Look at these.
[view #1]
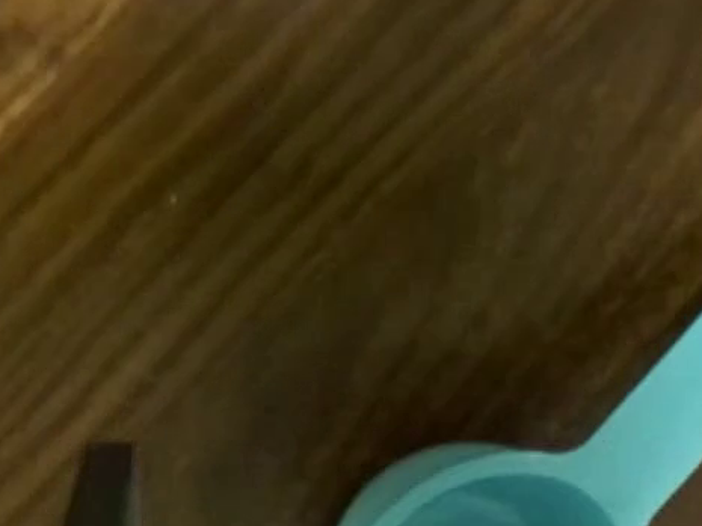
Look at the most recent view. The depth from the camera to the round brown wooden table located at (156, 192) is 0.212 m.
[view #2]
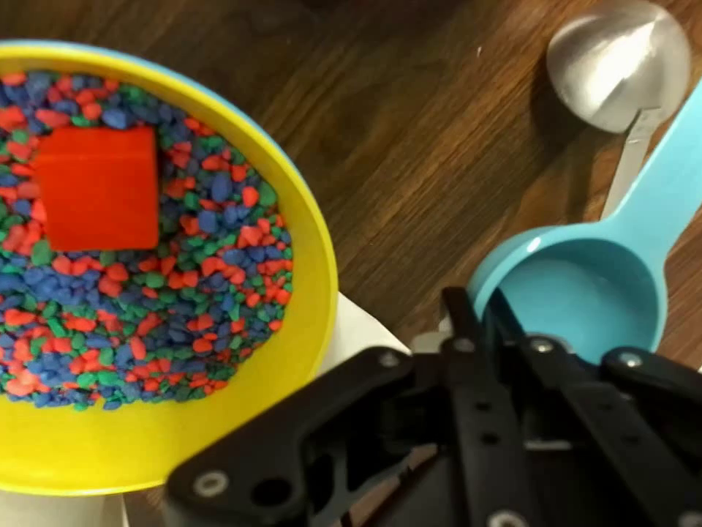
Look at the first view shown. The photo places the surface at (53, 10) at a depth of 0.199 m.
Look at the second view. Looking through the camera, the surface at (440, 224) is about 0.293 m away.
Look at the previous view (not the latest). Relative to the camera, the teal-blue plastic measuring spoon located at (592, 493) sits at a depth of 0.222 m.
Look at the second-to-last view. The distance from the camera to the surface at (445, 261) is 0.229 m.
